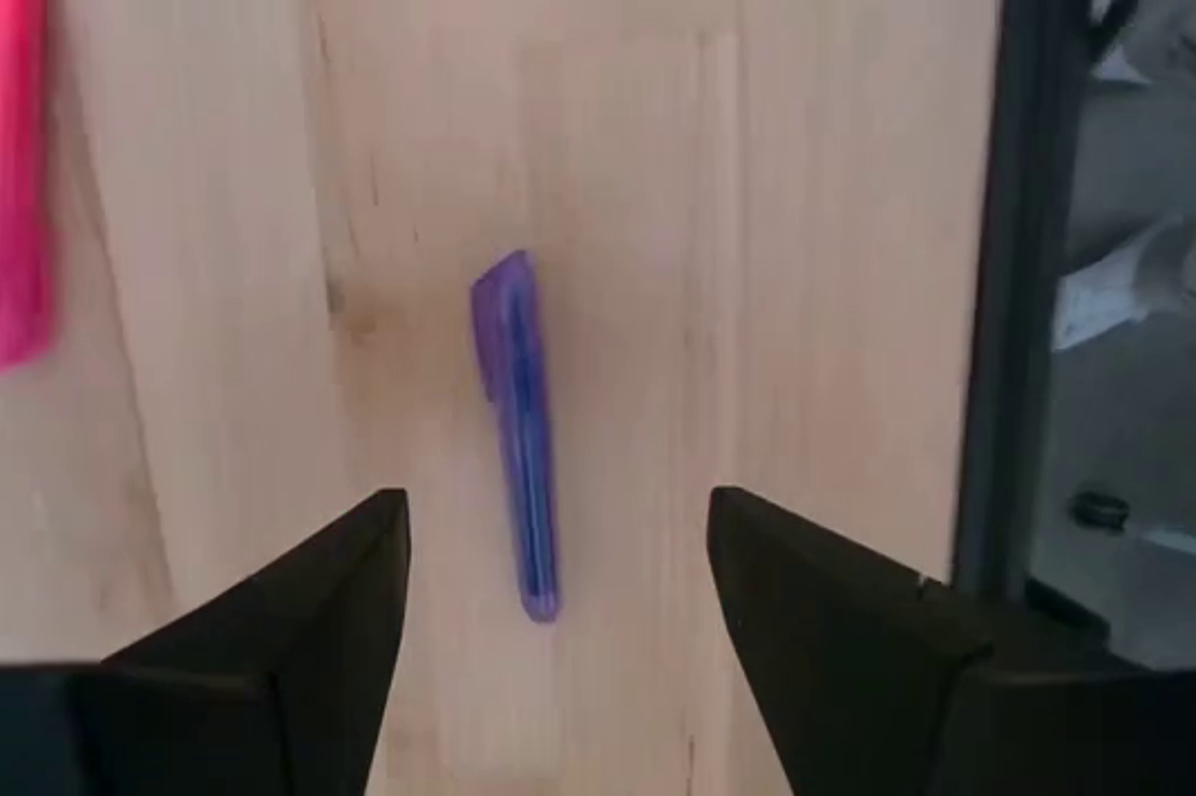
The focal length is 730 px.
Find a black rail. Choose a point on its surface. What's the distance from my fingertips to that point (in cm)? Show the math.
Where the fingertips would meet: at (567, 527), depth ≈ 11.0 cm
Black rail: at (1031, 329), depth ≈ 17.2 cm
Ahead = object depth − fingertip depth = 17.2 − 11.0 = 6.2 cm
Right of the fingertips ≈ 11.7 cm
Down from the fingertips ≈ -3.6 cm
Total distance = √(ahead² + right² + down²) = √(6.2² + 11.7² + (-3.6)²) = 13.7 cm
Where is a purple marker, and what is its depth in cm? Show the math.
Position in the image: (519, 428)
Edge pixels: (499, 260), (541, 619)
Apparent size = √((541 − 499)² + (619 − 260)²) = 361 px
Physical size ≈ 8.9 cm
Depth = focal length × physical size / apparent size = 730 × 8.9 / 361 = 18.0 cm
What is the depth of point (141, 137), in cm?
15.2
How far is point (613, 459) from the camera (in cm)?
17.5
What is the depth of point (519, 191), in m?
0.159
